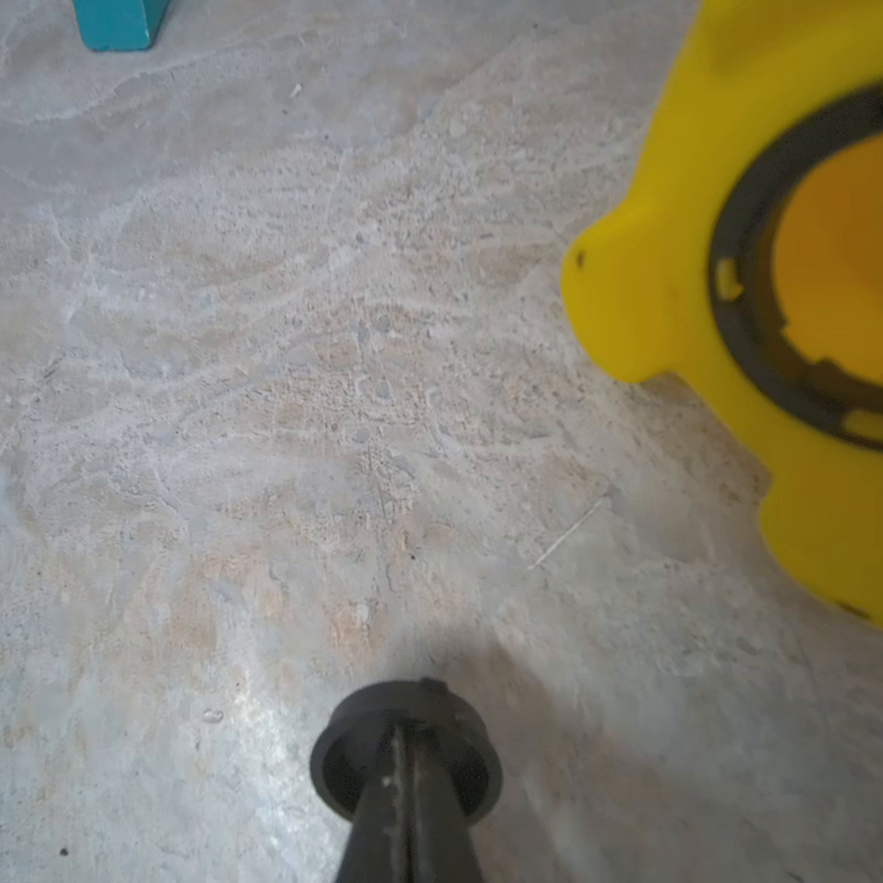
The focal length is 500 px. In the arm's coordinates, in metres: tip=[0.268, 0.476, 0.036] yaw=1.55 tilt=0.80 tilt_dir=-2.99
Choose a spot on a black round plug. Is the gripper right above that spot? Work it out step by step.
Black round plug: pixel (347, 766)
Going straight down, the gripper lands at: (421, 735)
Error right in the image ≈ -0.011 m
Error up in the image ≈ -0.003 m
Image right, in the arm's axes = (cos(yaw), sin(yaw)) = (cos(1.55), sin(1.55)) = (0.021, 1.000)
Image up, in the arm's axes = (-sin(yaw), cos(yaw)) = (-1.000, 0.021)
Move = error right × image right + error up × image up = -0.011 × (0.021, 1.000) + (-0.003) × (-1.000, 0.021) = (0.003, -0.011) m
New position = tip + move = (0.268, 0.476) + (0.003, -0.011) = (0.271, 0.465) m
Distance to move = √(0.003² + (-0.011)²) = 0.011 m
Lined up (within 0.02 m)? 0.011 < 0.02, so yes
